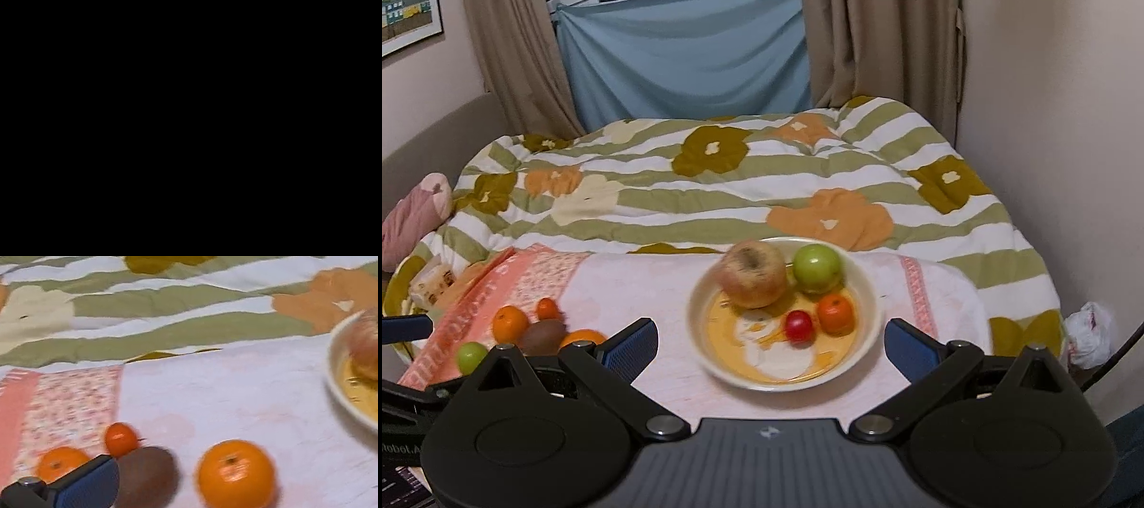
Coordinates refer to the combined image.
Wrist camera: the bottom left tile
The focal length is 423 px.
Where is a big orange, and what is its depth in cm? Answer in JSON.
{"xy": [238, 478], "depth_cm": 29.4}
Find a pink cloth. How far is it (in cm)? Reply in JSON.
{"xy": [291, 399], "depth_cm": 40.9}
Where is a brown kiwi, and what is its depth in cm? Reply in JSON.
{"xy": [147, 481], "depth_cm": 31.0}
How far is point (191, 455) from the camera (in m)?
0.366
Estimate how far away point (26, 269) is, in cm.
101.9
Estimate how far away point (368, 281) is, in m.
0.867
